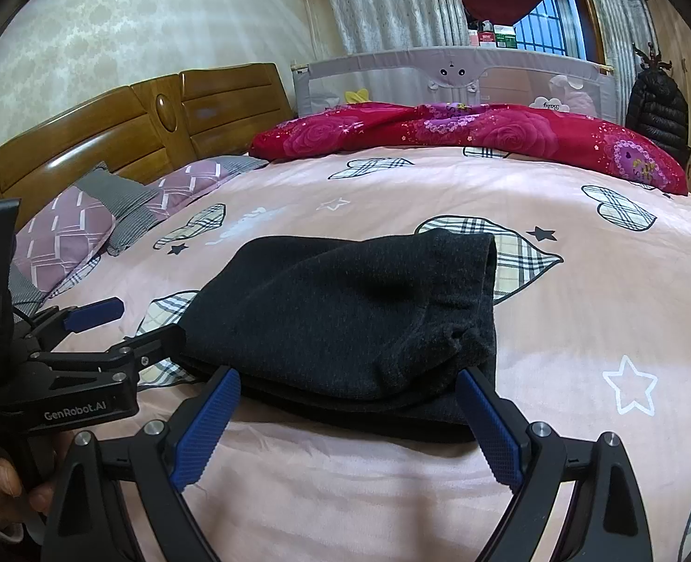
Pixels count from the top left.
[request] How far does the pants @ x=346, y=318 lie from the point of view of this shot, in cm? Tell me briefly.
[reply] The depth of the pants @ x=346, y=318 is 17.1 centimetres.
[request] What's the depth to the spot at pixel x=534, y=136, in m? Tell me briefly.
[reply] In camera coordinates, the spot at pixel x=534, y=136 has a depth of 0.578 metres.
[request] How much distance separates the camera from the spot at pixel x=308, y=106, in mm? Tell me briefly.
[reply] Seen from the camera, the spot at pixel x=308, y=106 lies at a depth of 1641 millimetres.
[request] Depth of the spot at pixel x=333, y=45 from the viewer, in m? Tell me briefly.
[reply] The distance from the camera to the spot at pixel x=333, y=45 is 1.910 metres.
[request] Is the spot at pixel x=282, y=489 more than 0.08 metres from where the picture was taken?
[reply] yep
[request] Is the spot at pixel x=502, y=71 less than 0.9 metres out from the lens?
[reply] nope
